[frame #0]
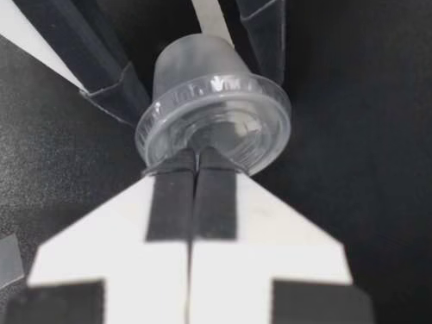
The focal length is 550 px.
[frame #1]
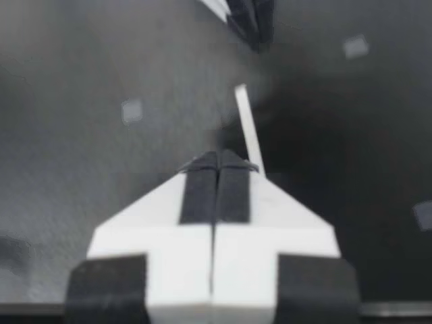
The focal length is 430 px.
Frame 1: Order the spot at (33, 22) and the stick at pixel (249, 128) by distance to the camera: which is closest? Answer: stick at pixel (249, 128)
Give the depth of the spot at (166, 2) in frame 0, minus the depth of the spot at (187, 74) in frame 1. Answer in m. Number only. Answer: -0.21
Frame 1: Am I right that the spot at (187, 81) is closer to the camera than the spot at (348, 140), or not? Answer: no
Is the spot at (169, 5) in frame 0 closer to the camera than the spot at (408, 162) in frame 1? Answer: yes
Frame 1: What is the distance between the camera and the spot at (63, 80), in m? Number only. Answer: 0.47
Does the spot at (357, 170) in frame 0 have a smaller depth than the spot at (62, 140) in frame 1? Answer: yes
